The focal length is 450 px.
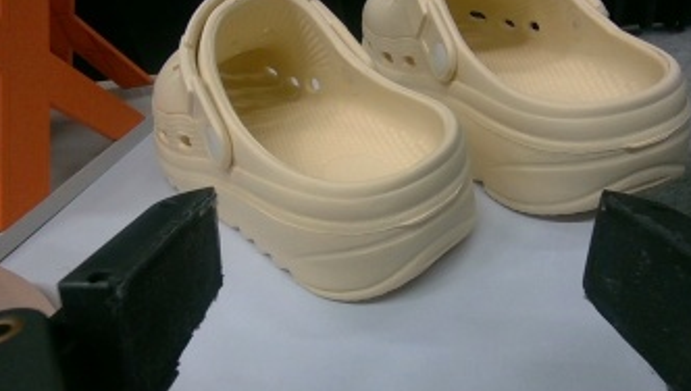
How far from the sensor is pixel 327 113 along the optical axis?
0.258 metres

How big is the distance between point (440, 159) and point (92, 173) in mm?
263

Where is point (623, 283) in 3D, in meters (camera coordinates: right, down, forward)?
(0.052, 0.017, 0.083)

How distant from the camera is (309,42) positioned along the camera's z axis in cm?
25.4

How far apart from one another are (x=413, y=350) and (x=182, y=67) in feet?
0.519

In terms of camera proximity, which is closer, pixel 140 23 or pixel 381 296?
pixel 381 296

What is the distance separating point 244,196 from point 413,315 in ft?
0.285

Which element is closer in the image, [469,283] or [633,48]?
[469,283]

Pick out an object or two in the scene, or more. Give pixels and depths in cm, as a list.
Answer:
- orange rack legs [19,69]: 27.2 cm

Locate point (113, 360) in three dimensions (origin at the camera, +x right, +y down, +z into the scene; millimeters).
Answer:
(-33, 24, 65)

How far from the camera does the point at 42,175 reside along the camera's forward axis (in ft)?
0.932

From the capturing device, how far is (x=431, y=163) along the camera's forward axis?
16.3cm

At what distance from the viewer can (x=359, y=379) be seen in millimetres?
152

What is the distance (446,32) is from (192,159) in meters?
0.145

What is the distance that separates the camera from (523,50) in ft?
0.931

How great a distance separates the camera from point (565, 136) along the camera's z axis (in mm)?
176

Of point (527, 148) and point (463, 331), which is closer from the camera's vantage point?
point (463, 331)

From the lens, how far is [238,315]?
0.189 m
